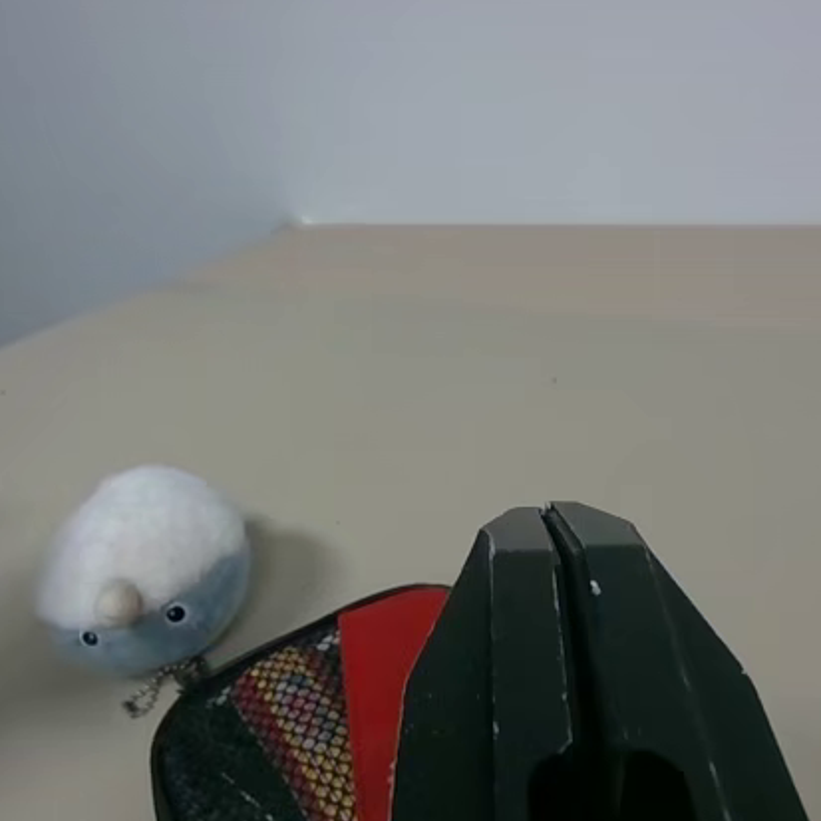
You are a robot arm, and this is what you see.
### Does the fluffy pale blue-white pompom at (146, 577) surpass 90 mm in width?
No.

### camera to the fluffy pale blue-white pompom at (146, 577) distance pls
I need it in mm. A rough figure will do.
About 262 mm.

